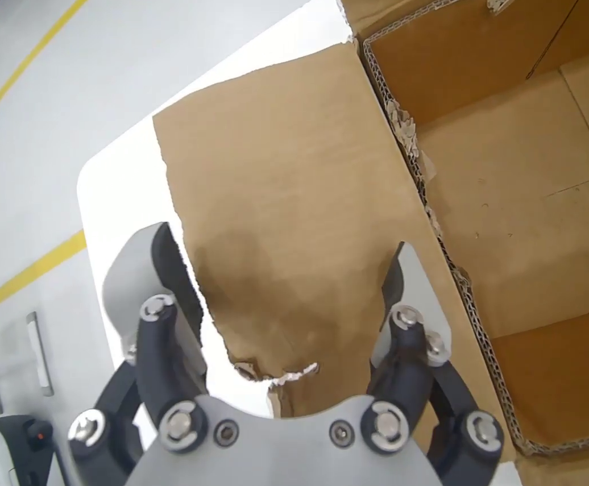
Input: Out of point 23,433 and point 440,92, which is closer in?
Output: point 440,92
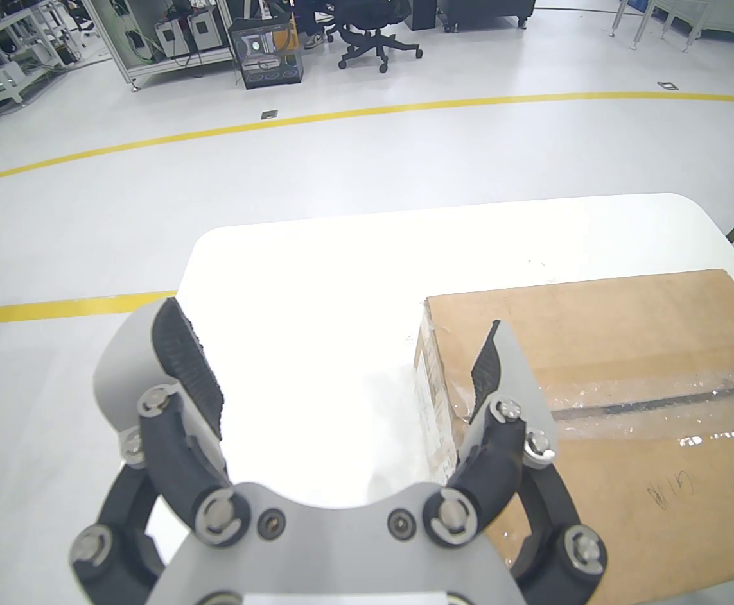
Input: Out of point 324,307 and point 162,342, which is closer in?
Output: point 162,342
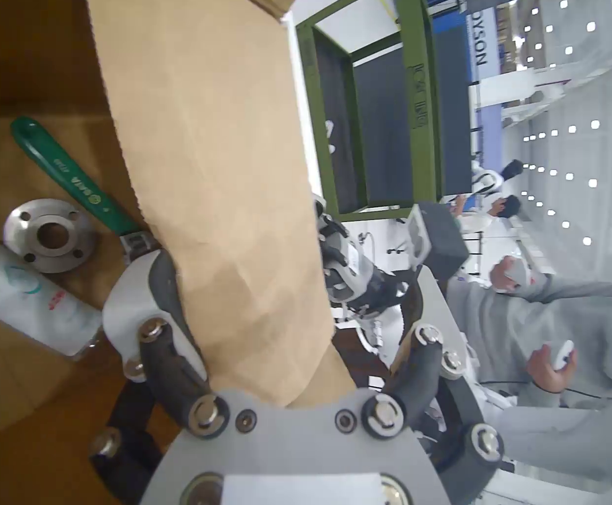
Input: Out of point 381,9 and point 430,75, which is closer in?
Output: point 430,75
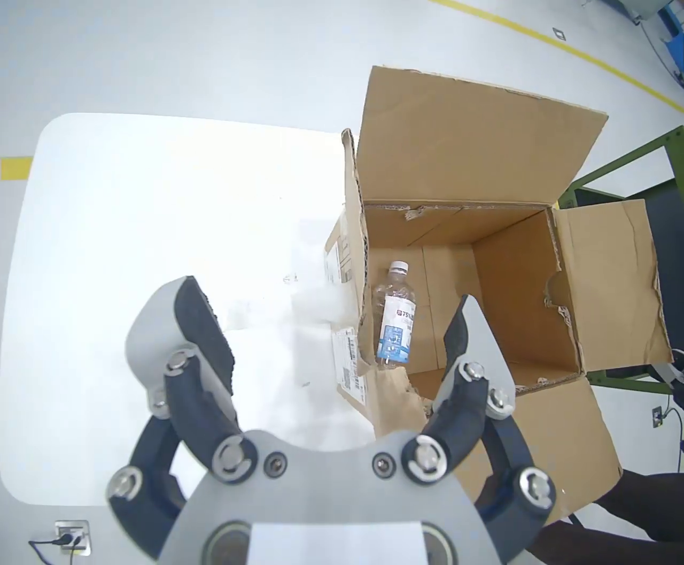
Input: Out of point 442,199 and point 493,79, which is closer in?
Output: point 442,199
